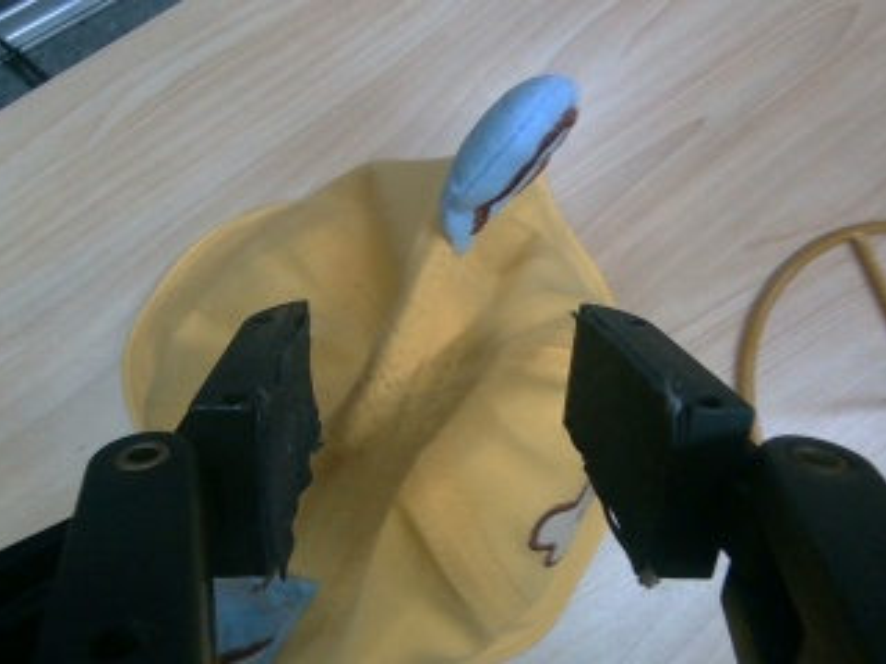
The width across the light blue ear at (516, 136) works out to 1.6 centimetres.
At full length, the light blue ear at (516, 136) measures close to 3.6 centimetres.
Between the yellow cloth and the light blue ear at (516, 136), the one lying at greater depth is the yellow cloth.
